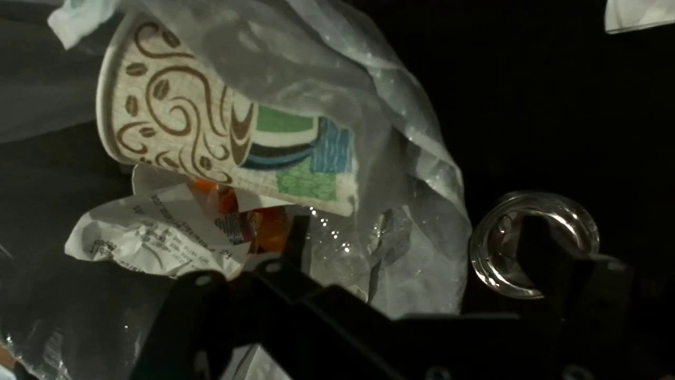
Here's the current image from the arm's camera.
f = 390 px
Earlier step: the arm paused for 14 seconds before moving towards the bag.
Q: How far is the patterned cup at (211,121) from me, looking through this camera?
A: Roughly 0.160 m from the viewpoint.
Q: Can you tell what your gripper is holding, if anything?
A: I can't see anything clearly held in my gripper, though the dark view near its fingers makes it hard to be certain.
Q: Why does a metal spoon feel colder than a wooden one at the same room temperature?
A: Metal conducts heat away from your skin faster than wood does.
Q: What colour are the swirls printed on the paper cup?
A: Brown
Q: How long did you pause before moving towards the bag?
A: I paused for 14 seconds before moving towards the bag.
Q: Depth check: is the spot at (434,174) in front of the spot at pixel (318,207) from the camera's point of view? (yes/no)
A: Yes.
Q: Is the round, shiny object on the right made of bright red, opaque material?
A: No, the round, shiny object on the right looks clear and glassy, not bright red and opaque.
